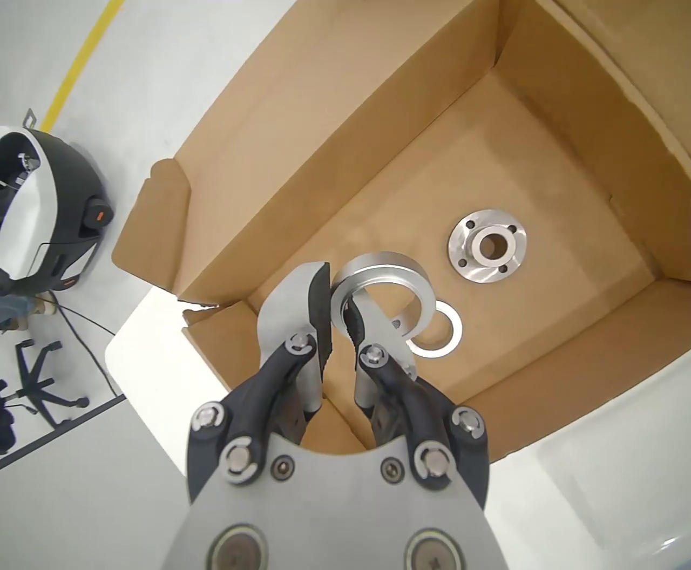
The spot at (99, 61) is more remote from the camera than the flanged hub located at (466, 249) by 87 centimeters.
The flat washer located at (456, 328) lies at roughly 21 centimeters from the camera.
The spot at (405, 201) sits 21 centimeters from the camera.
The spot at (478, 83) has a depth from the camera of 18 centimeters.
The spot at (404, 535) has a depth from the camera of 5 centimeters.
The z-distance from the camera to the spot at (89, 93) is 110 centimeters.
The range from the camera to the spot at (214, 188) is 26 centimeters.
